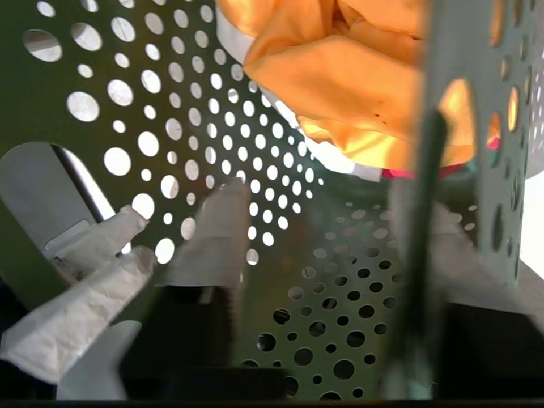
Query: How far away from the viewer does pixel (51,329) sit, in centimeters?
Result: About 16.0 cm.
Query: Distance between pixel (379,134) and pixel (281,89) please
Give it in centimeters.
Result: 7.8 cm
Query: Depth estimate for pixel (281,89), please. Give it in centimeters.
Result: About 24.1 cm.
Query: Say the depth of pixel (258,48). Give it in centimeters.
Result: I'd estimate 25.3 cm.
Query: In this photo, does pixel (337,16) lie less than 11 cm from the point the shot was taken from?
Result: no
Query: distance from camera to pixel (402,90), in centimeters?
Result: Depth: 21.6 cm.
